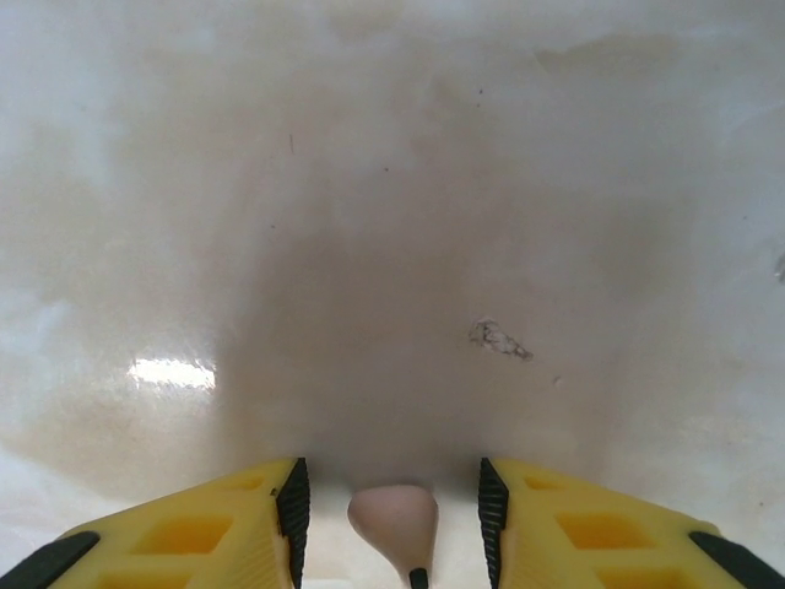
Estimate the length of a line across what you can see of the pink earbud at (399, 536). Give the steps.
Real span ≈ 1.4 cm
Endpoints: (361, 536), (436, 536)
Apparent span = 436 - 361 = 75 px
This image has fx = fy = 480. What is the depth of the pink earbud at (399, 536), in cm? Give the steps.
Depth = focal length * real span / apparent span = 480 * 1.4 / 75 = 9.0 cm
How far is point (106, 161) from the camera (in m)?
0.07
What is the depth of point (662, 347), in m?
0.08
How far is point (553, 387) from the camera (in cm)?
8.7
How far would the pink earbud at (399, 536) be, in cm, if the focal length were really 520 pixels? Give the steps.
Depth = focal length * real span / apparent span = 520 * 1.4 / 75 = 9.7 cm
